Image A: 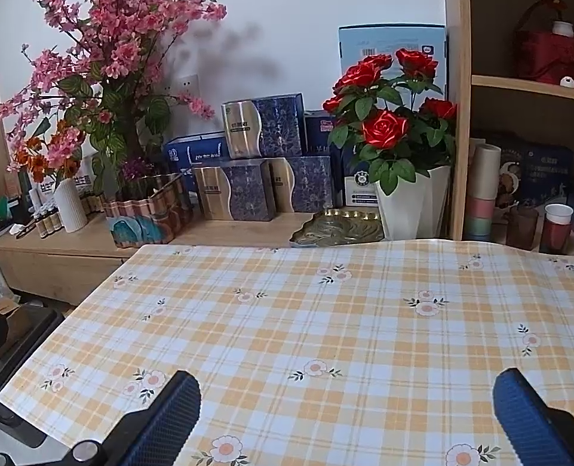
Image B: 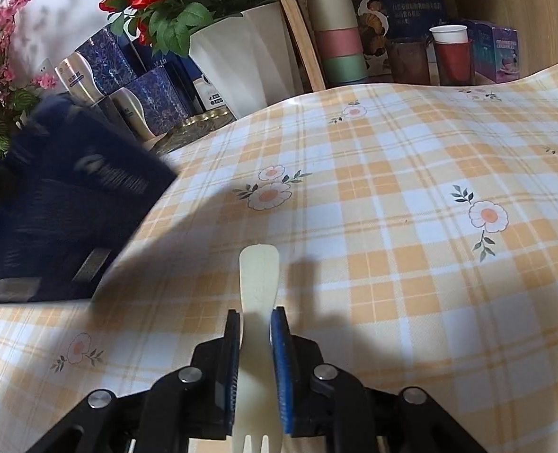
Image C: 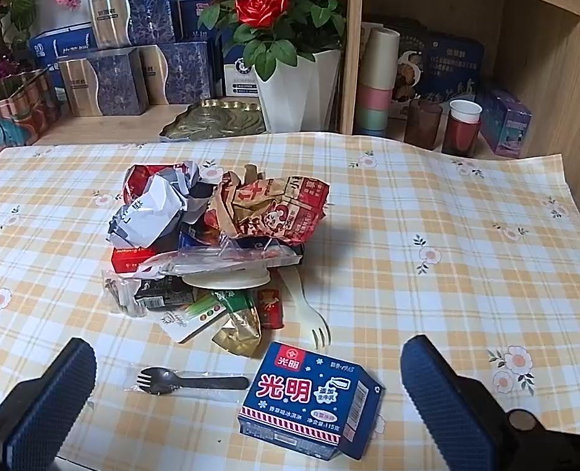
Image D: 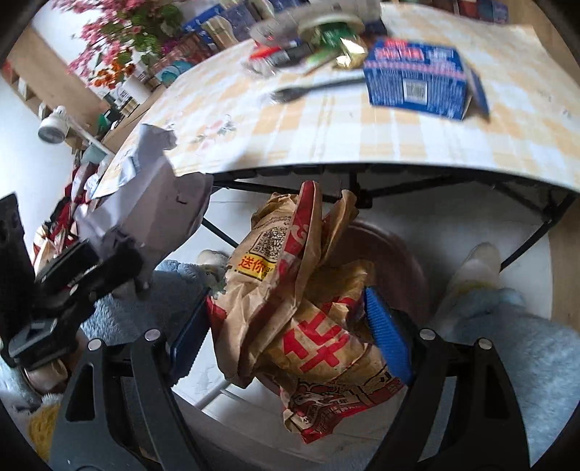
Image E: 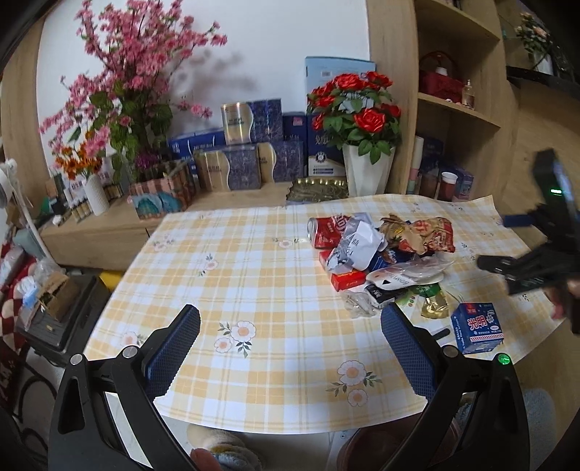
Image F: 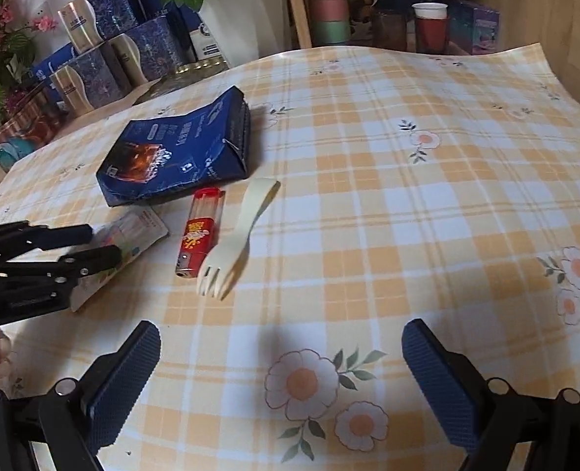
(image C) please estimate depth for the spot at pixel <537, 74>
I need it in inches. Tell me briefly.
Maybe 25.0 inches.
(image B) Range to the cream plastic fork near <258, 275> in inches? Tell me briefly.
Roughly 5.6 inches from the viewpoint.
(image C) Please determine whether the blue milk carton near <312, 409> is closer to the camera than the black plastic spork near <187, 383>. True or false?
true
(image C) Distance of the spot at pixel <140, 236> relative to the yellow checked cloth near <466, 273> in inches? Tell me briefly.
That's roughly 15.8 inches.
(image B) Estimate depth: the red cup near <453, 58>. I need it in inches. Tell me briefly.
Approximately 13.5 inches.
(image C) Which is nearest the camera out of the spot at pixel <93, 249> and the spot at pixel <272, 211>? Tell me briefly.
The spot at pixel <272, 211>.
